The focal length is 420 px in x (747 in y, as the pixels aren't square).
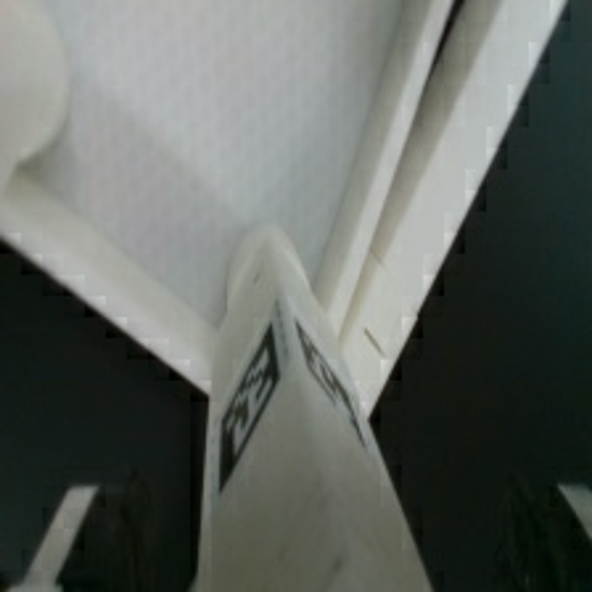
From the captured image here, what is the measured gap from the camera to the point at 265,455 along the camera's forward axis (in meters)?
0.081

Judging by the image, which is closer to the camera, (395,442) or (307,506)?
(307,506)

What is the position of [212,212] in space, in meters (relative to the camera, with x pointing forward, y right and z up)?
(0.175, -0.037, 0.019)

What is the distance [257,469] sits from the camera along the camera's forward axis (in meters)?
0.081

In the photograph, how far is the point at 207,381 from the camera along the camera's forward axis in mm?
158

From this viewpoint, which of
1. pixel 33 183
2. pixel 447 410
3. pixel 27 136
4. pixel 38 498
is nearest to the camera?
pixel 27 136

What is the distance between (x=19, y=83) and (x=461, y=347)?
18.8 centimetres

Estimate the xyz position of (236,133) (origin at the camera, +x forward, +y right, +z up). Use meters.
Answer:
(0.171, -0.026, 0.036)

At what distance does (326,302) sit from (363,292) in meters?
0.015

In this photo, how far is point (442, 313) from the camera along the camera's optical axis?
7.99 inches

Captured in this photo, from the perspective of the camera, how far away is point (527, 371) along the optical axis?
0.217 metres

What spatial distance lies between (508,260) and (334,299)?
0.322 ft

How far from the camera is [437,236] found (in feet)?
0.541

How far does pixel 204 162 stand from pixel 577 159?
175mm

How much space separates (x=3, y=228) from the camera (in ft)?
0.449

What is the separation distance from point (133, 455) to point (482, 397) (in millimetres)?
171

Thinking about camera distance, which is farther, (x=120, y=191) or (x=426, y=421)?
(x=426, y=421)

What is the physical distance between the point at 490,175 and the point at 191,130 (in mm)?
135

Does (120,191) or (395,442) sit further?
(395,442)

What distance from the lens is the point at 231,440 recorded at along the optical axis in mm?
98

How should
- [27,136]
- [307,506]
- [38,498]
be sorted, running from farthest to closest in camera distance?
1. [38,498]
2. [27,136]
3. [307,506]

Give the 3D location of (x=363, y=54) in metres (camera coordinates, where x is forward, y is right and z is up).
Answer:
(0.174, 0.026, 0.056)

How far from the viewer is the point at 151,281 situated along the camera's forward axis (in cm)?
17.1
